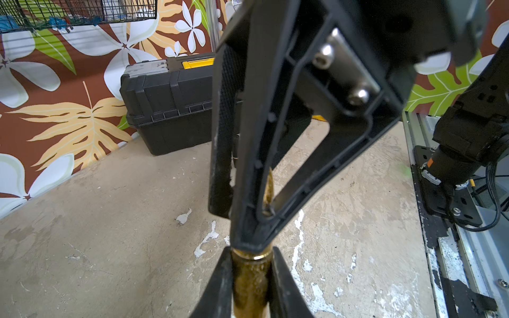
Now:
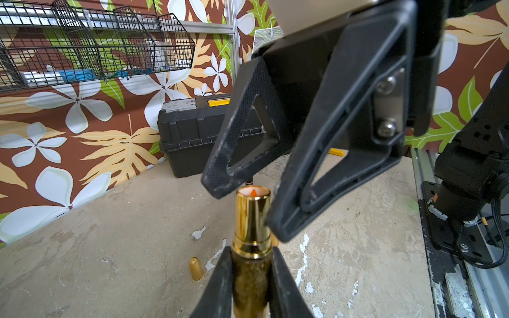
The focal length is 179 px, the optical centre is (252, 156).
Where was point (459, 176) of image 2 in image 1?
[461, 140]
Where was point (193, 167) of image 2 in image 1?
[171, 143]
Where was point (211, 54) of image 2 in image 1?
[182, 3]
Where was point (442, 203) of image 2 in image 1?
[437, 168]
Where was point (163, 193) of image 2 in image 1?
[139, 174]
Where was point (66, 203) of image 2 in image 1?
[21, 193]
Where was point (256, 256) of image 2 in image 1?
moved
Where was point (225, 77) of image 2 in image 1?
[201, 34]
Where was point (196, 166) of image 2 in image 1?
[175, 141]
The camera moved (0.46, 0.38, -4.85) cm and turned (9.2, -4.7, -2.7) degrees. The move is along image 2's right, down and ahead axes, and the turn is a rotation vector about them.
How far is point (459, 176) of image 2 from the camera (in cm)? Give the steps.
In image 1: (461, 140)
Lens distortion: small
Without the rotation = (461, 140) rotated by (-9.2, 4.7, 2.7) degrees = (500, 180)
Parallax in x = 500 - 459 = 41 px
Pixels from centre = 500 - 252 = 248 px
Depth = (focal length * move right - pixels from centre * move ahead) / parallax = (179 * 0.46 - 248 * (-4.85)) / 41 = (82.34 - (-1202.8)) / 41 = 1285.14 / 41 = 31.3 cm
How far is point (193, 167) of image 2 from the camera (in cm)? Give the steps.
In image 1: (171, 143)
Lens distortion: small
Without the rotation = (171, 143) rotated by (-9.2, 4.7, 2.7) degrees = (188, 168)
Parallax in x = 188 - 193 = -5 px, too small to triangulate
Estimated depth: about 53.1 cm
